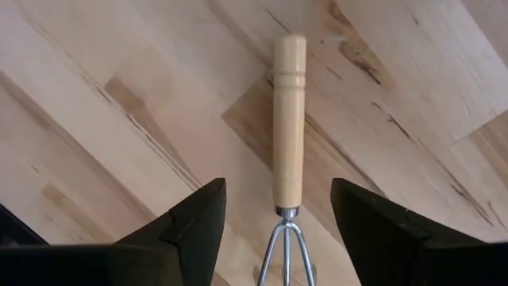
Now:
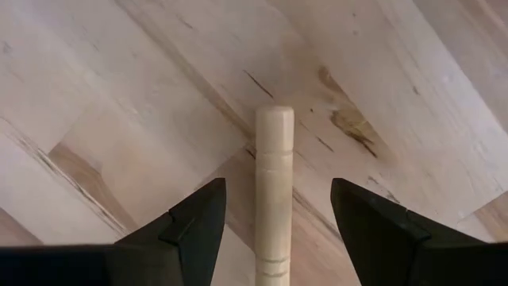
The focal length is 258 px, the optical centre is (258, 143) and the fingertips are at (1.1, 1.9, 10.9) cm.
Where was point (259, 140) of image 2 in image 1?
[276, 66]
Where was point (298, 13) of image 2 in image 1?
out of view
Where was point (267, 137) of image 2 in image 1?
[283, 61]
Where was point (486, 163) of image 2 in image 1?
[481, 86]
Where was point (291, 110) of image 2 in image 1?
[304, 38]
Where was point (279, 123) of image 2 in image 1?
[293, 48]
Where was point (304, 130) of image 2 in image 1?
[315, 61]
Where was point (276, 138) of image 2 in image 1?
[291, 61]
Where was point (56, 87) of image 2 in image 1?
[110, 28]
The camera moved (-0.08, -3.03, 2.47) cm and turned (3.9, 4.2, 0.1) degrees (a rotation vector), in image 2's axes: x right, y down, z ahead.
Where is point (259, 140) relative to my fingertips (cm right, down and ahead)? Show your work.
In image 1: (276, 66)
Lens distortion: small
Corrected for the turn = (276, 66) rotated by (-3.9, -4.2, -0.1) degrees = (257, 85)
Shift in y = 85 - 140 = -55 px
Pixels from centre = 85 - 143 = -58 px
Depth = (focal length × move down - pixels from centre × move ahead) / shift = (258 × (-3.03) - (-58) × 2.47) / (-55) = (-781.74 - (-143.26)) / (-55) = -638.48 / (-55) = 11.6 cm
Right of the camera = (x - centre x) × depth / focal length = (259 - 258) × 11.6 / 258 = 0.0 cm
Down from the camera = (y - centre y) × depth / focal length = (140 - 143) × 11.6 / 258 = -0.1 cm
Offset = (right, down, depth) - fingertips = (0.0, -0.1, 11.6) - (1.1, 1.9, 10.9) = (-1.1, -2.0, 0.7) cm
Between the fingers? maybe
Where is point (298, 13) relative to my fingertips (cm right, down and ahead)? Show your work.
In image 1: out of view, so can't triangulate
Depth ≈ 11.2 cm
Right of the camera = (x - centre x) × depth / focal length = (298 - 258) × 11.2 / 258 = 1.7 cm
Down from the camera = (y - centre y) × depth / focal length = (13 - 143) × 11.2 / 258 = -5.6 cm
Offset = (right, down, depth) - fingertips = (1.7, -5.6, 11.2) - (1.1, 1.9, 10.9) = (0.6, -7.5, 0.3) cm
Between the fingers? no
